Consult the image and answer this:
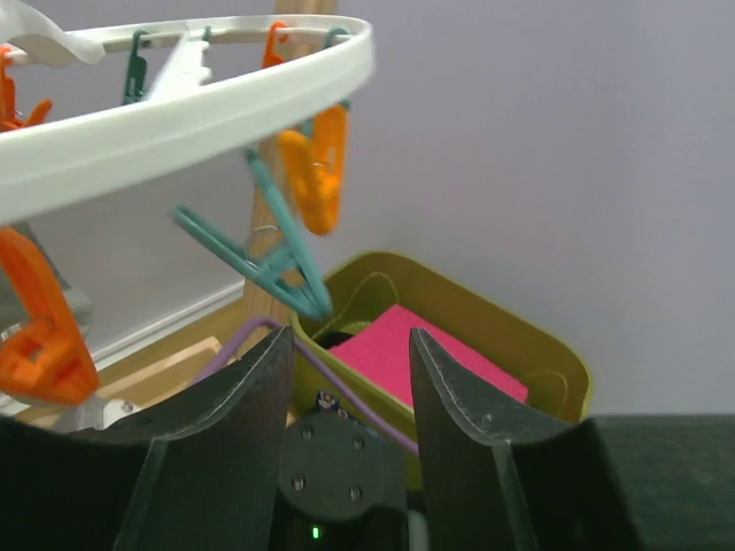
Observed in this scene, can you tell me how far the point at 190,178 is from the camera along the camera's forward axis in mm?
640

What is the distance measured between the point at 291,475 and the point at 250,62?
594 millimetres

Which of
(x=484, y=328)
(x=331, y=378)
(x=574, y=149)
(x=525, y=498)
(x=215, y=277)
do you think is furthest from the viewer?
(x=215, y=277)

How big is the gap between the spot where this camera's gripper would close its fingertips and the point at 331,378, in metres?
0.398

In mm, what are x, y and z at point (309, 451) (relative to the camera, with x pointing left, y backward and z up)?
(29, -213, -81)

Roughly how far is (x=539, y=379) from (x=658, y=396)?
17.5 centimetres

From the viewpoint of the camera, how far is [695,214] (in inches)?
21.76

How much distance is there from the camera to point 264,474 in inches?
4.05

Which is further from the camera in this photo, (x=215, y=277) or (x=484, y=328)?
(x=215, y=277)

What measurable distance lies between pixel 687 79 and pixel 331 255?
62.3 cm

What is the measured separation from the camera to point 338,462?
21.4 centimetres

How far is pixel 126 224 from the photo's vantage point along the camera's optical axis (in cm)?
59.2

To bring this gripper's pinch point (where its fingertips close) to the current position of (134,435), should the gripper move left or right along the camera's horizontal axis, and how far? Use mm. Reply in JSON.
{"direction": "left", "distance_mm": 27}

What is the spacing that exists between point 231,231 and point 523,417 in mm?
746

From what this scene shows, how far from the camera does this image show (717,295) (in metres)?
0.572

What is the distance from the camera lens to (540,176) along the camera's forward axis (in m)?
0.637

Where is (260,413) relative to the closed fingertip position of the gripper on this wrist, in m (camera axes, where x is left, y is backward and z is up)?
(0.018, 0.051, -0.010)

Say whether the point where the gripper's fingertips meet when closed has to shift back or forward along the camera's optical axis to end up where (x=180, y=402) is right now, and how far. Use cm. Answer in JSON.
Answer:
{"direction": "back", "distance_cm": 6.5}

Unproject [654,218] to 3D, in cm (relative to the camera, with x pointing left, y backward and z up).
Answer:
(-36.8, -57.8, 8.1)

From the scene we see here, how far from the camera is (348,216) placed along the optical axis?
0.850 m

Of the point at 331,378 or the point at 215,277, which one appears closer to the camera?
the point at 331,378

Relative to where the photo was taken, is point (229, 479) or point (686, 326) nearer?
point (229, 479)

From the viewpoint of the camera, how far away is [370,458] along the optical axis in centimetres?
22.0

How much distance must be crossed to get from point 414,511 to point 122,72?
540 millimetres

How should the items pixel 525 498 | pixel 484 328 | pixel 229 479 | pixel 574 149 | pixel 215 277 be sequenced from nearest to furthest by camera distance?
pixel 525 498 → pixel 229 479 → pixel 574 149 → pixel 484 328 → pixel 215 277

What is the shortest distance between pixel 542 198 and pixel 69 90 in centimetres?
59.7

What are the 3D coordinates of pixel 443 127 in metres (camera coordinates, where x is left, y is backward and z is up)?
(-0.112, -0.688, 0.235)
